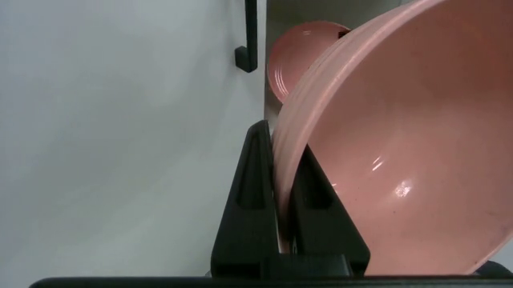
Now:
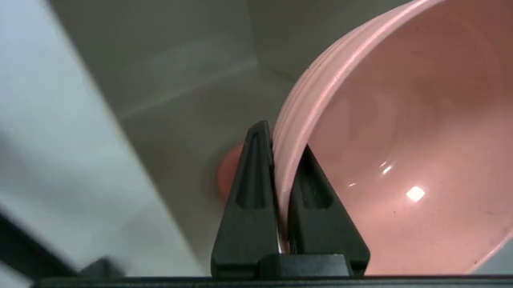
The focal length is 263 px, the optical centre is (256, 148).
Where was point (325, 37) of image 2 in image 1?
out of view
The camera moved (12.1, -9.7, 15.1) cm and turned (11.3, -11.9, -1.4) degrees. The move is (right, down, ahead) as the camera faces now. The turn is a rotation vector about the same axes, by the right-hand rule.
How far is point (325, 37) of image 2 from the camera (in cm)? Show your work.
Match in image 1: out of view, so can't triangulate
Depth ~ 46.6 cm
